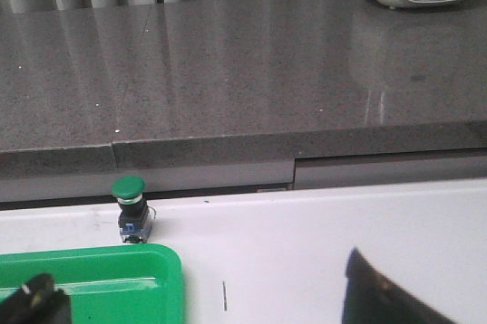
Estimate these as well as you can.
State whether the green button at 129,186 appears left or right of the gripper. My answer: left.
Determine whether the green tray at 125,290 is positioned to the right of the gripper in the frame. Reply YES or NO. NO.
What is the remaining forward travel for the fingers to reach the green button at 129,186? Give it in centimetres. The green button at 129,186 is 36.2 centimetres ahead.
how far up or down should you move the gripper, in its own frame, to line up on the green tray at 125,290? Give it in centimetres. Shift 19.9 centimetres down.
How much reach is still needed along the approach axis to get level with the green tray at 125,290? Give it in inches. Looks like 11.7 inches.
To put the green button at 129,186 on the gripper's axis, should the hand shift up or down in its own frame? It's down.
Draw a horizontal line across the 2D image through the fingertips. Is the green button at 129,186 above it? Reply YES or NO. YES.
